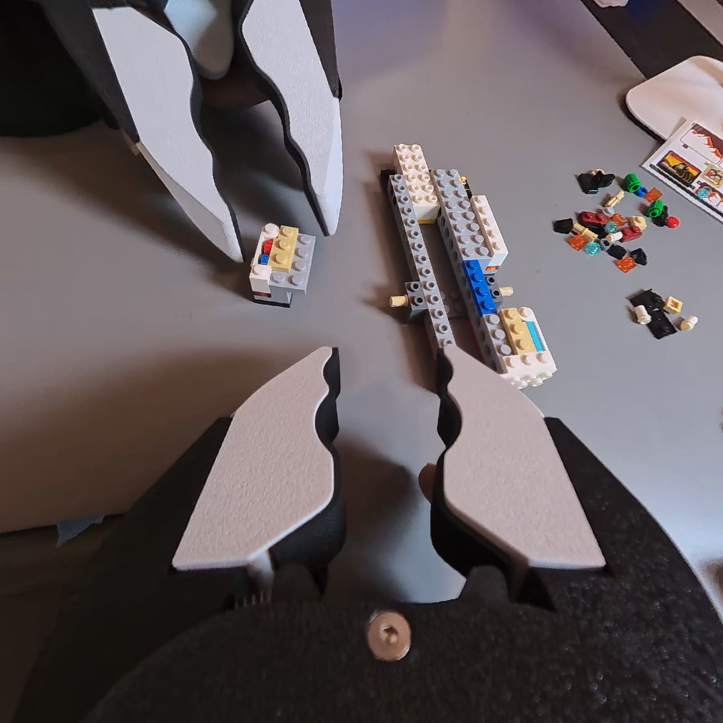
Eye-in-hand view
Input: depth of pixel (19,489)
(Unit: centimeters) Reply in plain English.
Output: Pixel (19,489) lies at roughly 14.1 centimeters from the camera.
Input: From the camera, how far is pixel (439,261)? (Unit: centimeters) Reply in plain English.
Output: The scene depth at pixel (439,261) is 20.5 centimeters.
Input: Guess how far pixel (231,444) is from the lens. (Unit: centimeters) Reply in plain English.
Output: The distance between the lens and pixel (231,444) is 8.8 centimeters.
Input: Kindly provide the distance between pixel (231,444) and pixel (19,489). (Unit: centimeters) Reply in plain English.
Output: distance from pixel (231,444) to pixel (19,489) is roughly 10.9 centimeters
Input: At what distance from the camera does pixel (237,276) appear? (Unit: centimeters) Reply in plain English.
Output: From the viewpoint of this photo, pixel (237,276) is 18.9 centimeters away.
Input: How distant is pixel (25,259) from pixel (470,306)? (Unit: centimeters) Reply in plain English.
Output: Taking depth into account, pixel (470,306) and pixel (25,259) are 20.6 centimeters apart.
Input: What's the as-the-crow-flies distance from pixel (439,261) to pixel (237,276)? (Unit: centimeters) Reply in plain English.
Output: The distance of pixel (439,261) from pixel (237,276) is about 10.6 centimeters.
